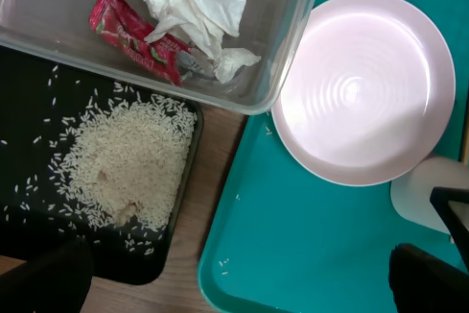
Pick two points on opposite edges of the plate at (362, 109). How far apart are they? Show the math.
Real size: about 18.9 cm
Edge pixels: (333, 181), (406, 2)
Size in pixels = sqrt((406 - 333)^2 + (181 - 2)^2) = 193 px
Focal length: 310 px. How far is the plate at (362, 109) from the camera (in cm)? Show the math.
Depth = focal length * real size / size in pixels = 310 * 18.9 / 193 = 30.4 cm
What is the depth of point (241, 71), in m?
0.291
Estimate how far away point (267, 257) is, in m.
0.339
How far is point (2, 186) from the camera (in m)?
0.309
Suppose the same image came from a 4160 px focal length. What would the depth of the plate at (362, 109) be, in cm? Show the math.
Depth = focal length * real size / size in pixels = 4160 * 18.9 / 193 = 407.4 cm
